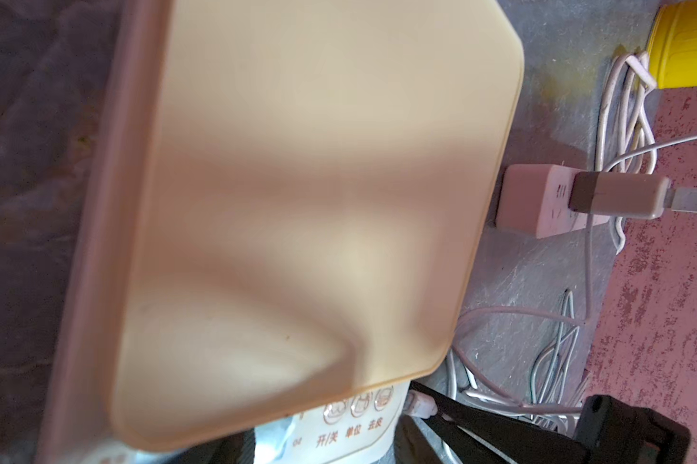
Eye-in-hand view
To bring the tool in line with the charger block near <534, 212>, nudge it right.
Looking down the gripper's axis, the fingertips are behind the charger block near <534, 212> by 12.9 centimetres.
